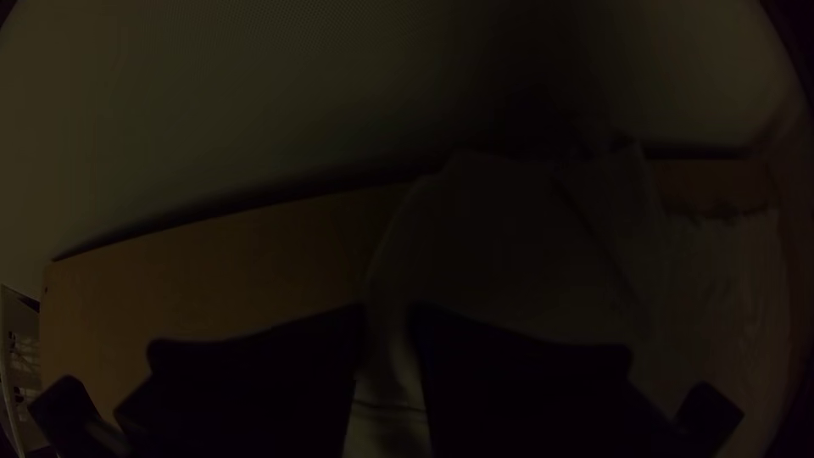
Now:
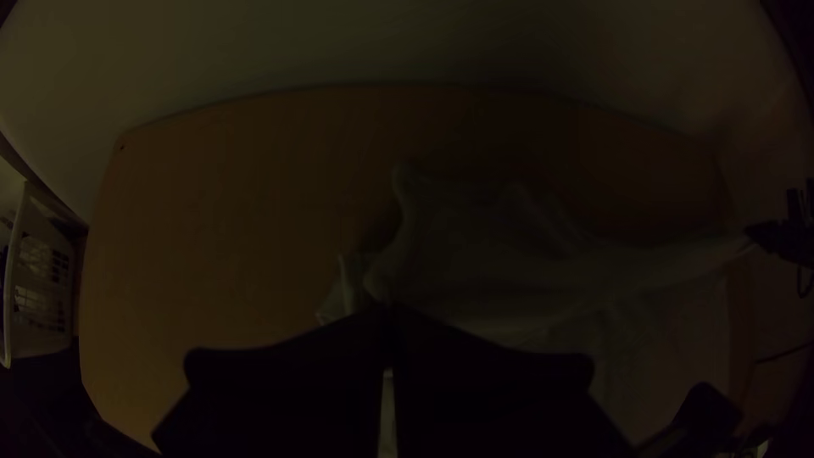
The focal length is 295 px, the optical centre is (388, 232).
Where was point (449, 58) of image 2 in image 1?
[496, 89]
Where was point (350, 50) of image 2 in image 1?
[276, 106]
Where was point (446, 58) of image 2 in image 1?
[489, 89]
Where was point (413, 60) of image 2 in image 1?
[419, 103]
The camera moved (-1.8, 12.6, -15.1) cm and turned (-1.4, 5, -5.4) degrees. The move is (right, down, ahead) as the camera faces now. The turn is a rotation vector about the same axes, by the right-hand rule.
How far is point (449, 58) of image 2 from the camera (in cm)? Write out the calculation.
Match in image 1: (496, 89)
Lens distortion: too large to triangulate
Estimated depth ≈ 28.8 cm
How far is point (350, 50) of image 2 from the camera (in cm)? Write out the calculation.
Match in image 1: (276, 106)
Lens distortion: too large to triangulate
Estimated depth ≈ 26.9 cm
